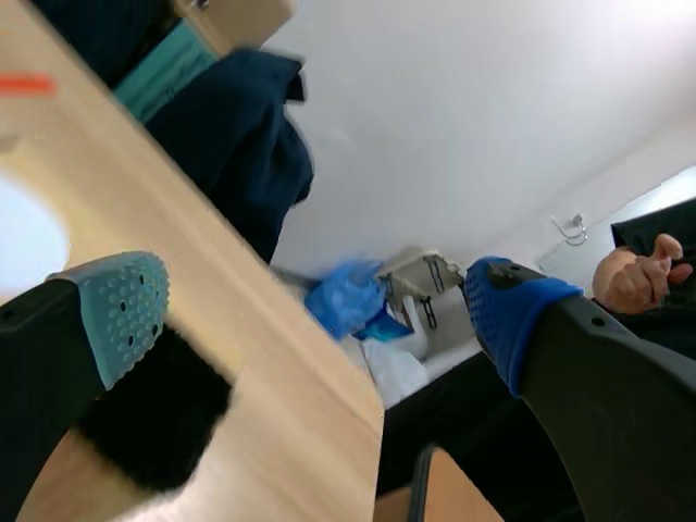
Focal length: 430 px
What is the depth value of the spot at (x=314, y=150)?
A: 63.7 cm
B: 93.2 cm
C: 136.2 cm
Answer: C
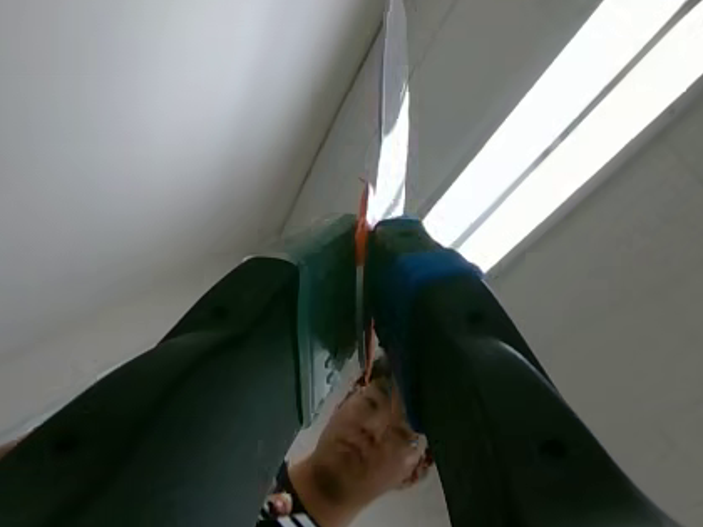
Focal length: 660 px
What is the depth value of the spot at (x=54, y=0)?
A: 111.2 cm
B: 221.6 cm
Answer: A
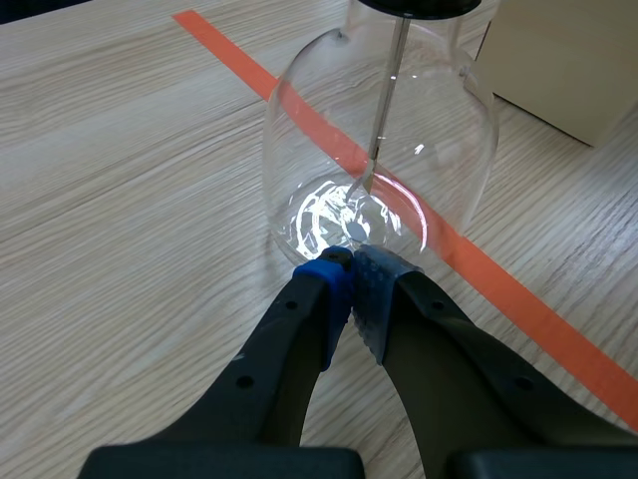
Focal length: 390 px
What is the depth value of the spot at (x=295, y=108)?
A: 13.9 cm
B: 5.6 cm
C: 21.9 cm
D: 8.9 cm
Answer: A
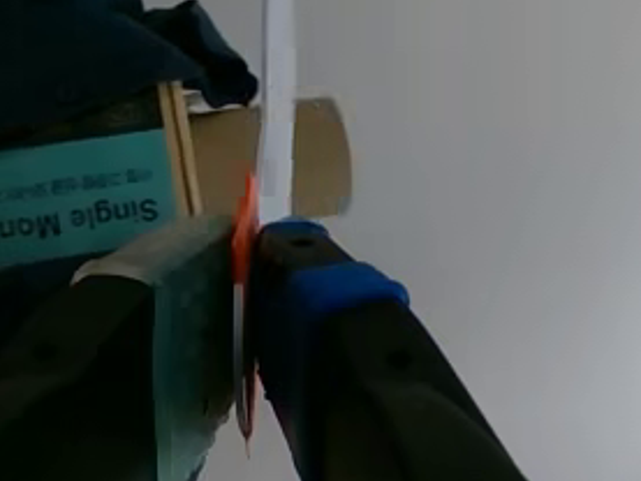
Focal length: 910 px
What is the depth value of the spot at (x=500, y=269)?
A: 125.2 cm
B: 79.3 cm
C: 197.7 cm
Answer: A
